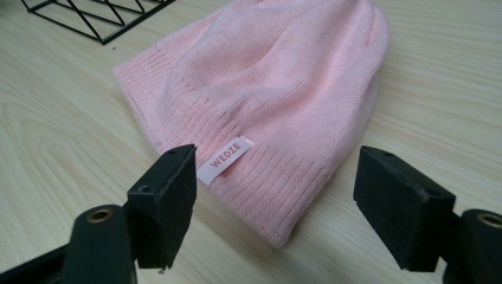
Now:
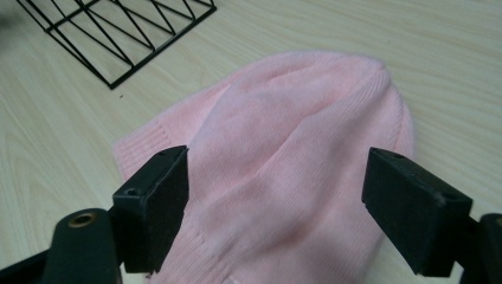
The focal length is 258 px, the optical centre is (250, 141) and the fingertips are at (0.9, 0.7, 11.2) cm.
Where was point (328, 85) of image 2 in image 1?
[308, 1]
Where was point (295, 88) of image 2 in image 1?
[281, 5]
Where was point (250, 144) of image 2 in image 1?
[247, 43]
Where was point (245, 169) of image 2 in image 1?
[244, 65]
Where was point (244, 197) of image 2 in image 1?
[246, 82]
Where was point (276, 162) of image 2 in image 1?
[272, 56]
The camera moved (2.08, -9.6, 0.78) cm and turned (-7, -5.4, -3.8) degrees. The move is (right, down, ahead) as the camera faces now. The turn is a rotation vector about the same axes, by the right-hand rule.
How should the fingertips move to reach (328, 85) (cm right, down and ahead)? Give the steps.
Match in image 1: (308, 1)
Lens distortion: small
Corrected for the turn = (308, 1) rotated by (7, 5.4, 3.8) degrees = (351, -42)
Disparity in y = -42 - 85 = -127 px
Pixels from centre = -42 - 141 = -183 px
Depth = (focal length * move down - pixels from centre * move ahead) / disparity = (258 * (-9.6) - (-183) * 0.78) / (-127) = (-2476.8 - (-142.74)) / (-127) = -2334.06 / (-127) = 18.4 cm
Right of the camera = (x - centre x) * depth / focal length = (328 - 250) * 18.4 / 258 = 5.6 cm
Down from the camera = (y - centre y) * depth / focal length = (85 - 141) * 18.4 / 258 = -4.0 cm
From the fingertips = (right, down, depth) - fingertips = (5.6, -4.0, 18.4) - (0.9, 0.7, 11.2) = (4.7, -4.7, 7.2) cm
Between the fingers? no
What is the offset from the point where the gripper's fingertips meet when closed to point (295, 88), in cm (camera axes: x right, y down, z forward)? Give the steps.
Match in image 1: (281, 5)
Lens distortion: small
Corrected for the turn = (281, 5) rotated by (7, 5.4, 3.8) degrees = (320, -38)
Disparity in y = -38 - 88 = -126 px
Pixels from centre = -38 - 141 = -179 px
Depth = (focal length * move down - pixels from centre * move ahead) / disparity = (258 * (-9.6) - (-179) * 0.78) / (-126) = (-2476.8 - (-139.62)) / (-126) = -2337.18 / (-126) = 18.5 cm
Right of the camera = (x - centre x) * depth / focal length = (295 - 250) * 18.5 / 258 = 3.2 cm
Down from the camera = (y - centre y) * depth / focal length = (88 - 141) * 18.5 / 258 = -3.8 cm
From the fingertips = (right, down, depth) - fingertips = (3.2, -3.8, 18.5) - (0.9, 0.7, 11.2) = (2.3, -4.5, 7.3) cm
Between the fingers? no
